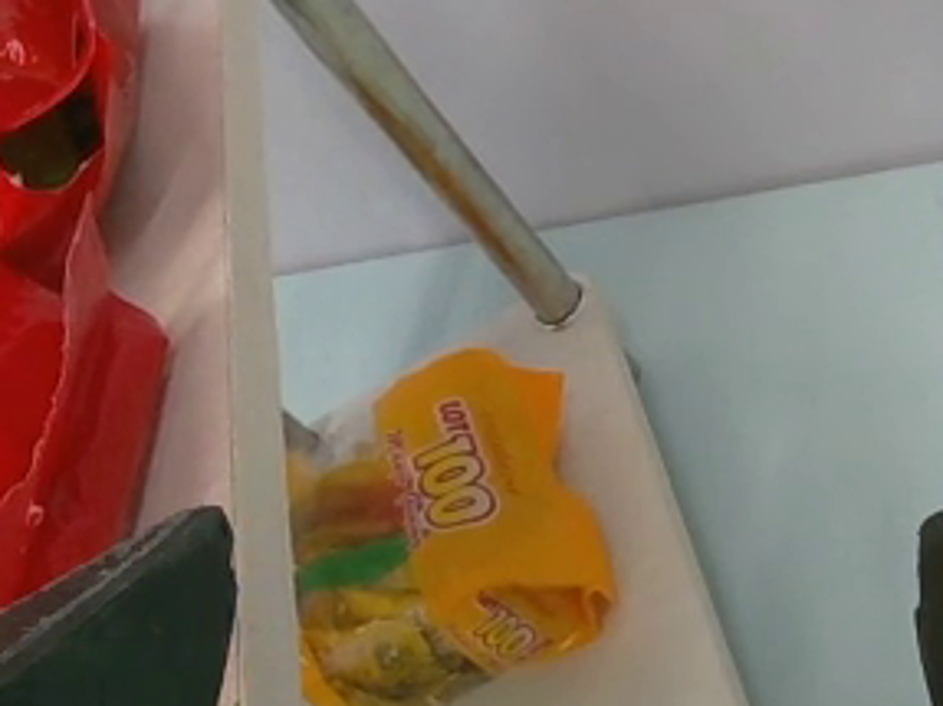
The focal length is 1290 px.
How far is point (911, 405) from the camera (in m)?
0.593
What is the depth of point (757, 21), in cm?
61.5
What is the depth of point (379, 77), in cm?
51.9
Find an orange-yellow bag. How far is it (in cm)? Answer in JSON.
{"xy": [451, 563], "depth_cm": 49.3}
